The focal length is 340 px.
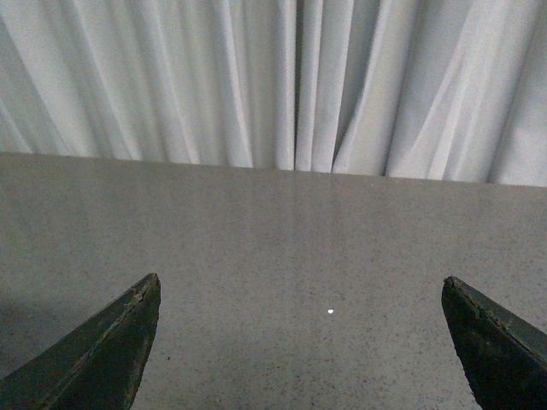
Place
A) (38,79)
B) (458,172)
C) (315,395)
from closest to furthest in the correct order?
(315,395), (458,172), (38,79)

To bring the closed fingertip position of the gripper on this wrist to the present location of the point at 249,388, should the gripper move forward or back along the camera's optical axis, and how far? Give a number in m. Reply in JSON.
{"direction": "forward", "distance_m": 0.208}

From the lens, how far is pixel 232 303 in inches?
15.55

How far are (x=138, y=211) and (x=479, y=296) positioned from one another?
57.0 centimetres

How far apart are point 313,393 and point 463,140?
0.51 m

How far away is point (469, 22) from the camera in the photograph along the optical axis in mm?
467

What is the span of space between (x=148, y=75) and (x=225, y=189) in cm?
27.1

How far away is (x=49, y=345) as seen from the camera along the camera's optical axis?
1.173 ft

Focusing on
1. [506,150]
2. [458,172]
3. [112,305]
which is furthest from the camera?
[458,172]

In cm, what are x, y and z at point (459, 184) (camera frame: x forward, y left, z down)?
(61.6, -33.8, -4.4)

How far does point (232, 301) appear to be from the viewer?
0.40 m

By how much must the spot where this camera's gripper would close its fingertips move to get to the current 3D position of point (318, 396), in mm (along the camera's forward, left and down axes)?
(199, -32, 144)

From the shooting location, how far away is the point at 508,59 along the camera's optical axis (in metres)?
0.52

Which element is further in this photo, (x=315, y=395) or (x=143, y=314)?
(x=315, y=395)

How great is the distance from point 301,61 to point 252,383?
1.622 ft

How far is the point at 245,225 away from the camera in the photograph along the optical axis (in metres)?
0.53

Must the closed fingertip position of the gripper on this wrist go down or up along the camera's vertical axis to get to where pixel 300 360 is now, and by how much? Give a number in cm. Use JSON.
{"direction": "down", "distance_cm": 12.5}

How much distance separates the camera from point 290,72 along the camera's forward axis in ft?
1.91

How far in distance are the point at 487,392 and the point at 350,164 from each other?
609 millimetres

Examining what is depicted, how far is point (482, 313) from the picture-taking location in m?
0.08

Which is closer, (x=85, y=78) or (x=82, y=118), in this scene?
(x=85, y=78)

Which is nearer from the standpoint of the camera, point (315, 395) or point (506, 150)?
point (315, 395)

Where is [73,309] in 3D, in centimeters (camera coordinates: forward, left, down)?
(39.8, 23.6, 11.9)

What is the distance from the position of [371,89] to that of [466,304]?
548 mm

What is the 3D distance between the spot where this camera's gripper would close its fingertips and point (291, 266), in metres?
0.35

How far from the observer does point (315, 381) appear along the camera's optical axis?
1.023 feet

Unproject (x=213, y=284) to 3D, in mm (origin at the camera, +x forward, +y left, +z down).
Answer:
(424, 75, 95)
